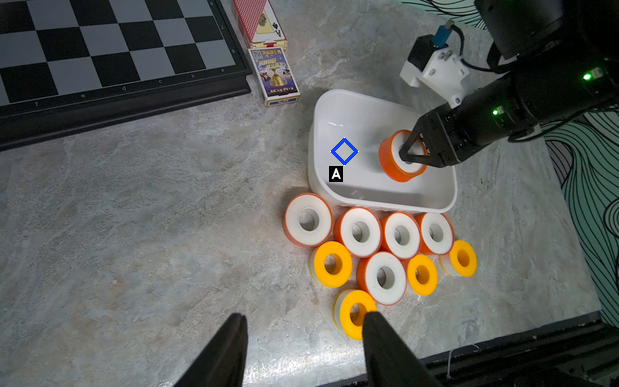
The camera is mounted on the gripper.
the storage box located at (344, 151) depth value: 14.9 in
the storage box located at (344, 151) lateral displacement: 2.7 in right
